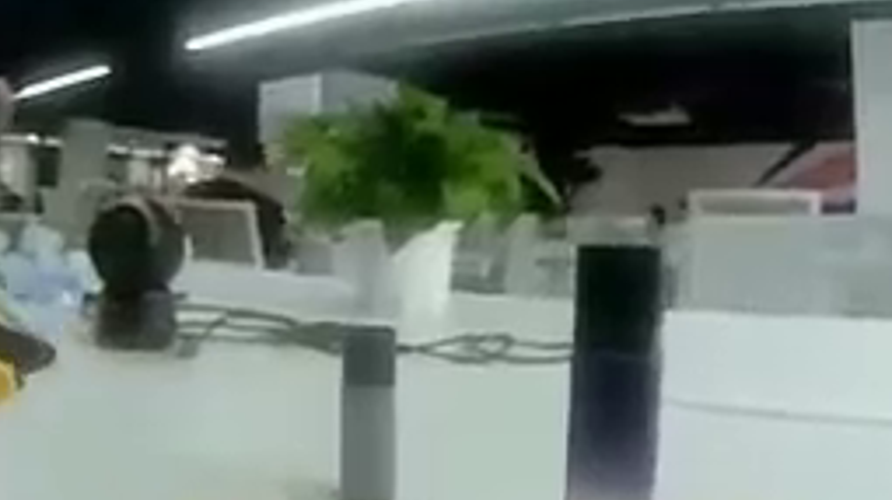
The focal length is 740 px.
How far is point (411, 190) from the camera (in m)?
0.934
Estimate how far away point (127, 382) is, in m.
0.485
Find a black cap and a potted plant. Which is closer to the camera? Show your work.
Black cap: pixel (620, 274), depth: about 23.1 cm
Potted plant: pixel (404, 169), depth: about 93.5 cm
Depths: 23.1 < 93.5
Answer: black cap
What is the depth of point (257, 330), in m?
0.761
